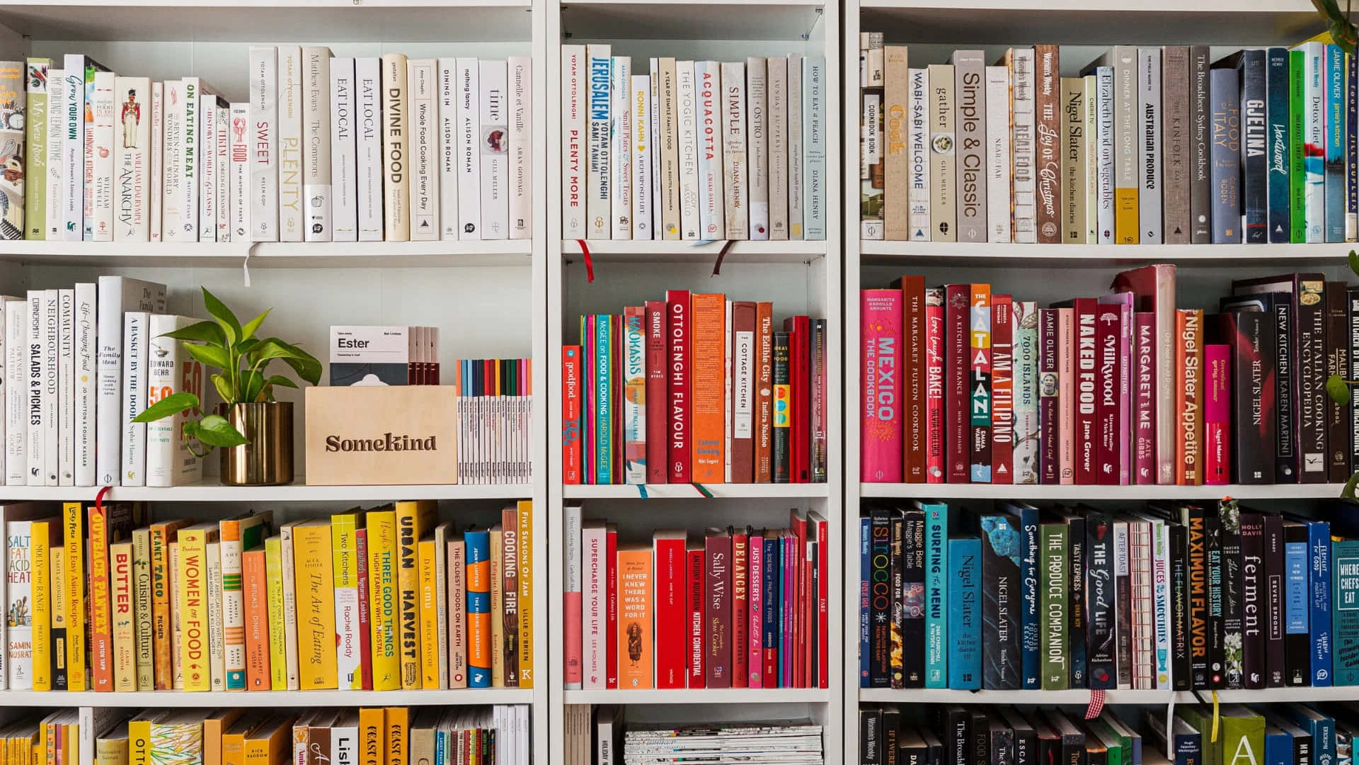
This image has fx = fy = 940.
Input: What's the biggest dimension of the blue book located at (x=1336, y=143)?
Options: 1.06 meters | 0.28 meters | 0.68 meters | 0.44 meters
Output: 0.28 meters
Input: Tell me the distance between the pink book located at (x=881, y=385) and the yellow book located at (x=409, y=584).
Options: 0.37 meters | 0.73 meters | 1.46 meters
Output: 0.73 meters
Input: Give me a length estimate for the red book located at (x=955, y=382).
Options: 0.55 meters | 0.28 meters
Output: 0.28 meters
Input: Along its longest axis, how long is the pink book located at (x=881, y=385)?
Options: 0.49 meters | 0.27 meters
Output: 0.27 meters
